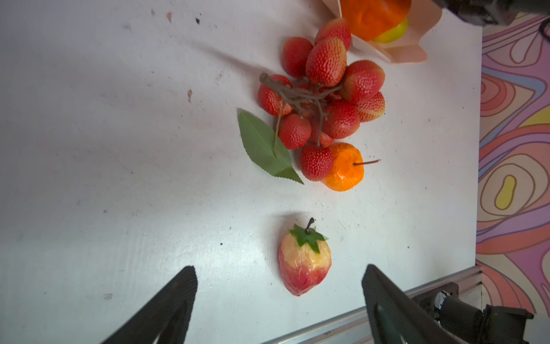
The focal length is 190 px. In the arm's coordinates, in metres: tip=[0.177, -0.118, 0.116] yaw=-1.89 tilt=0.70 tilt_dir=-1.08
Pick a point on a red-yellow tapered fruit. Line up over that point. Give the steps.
Red-yellow tapered fruit: pixel (327, 59)
Going straight down, the gripper lands at: (217, 226)
Gap right in the picture ≈ 0.076 m
Gap up in the picture ≈ 0.142 m
Picture right, in the arm's axes = (cos(yaw), sin(yaw)) = (cos(-1.89), sin(-1.89)) = (-0.314, -0.949)
Picture up, in the arm's axes = (-sin(yaw), cos(yaw)) = (0.949, -0.314)
Move = gap right × picture right + gap up × picture up = 0.076 × (-0.314, -0.949) + 0.142 × (0.949, -0.314) = (0.111, -0.117) m
Target = tip + move = (0.177, -0.118) + (0.111, -0.117) = (0.288, -0.235) m
Distance to move = √(0.111² + (-0.117)²) = 0.161 m
Already lined up (within 0.02 m)? 0.161 ≥ 0.02, so no
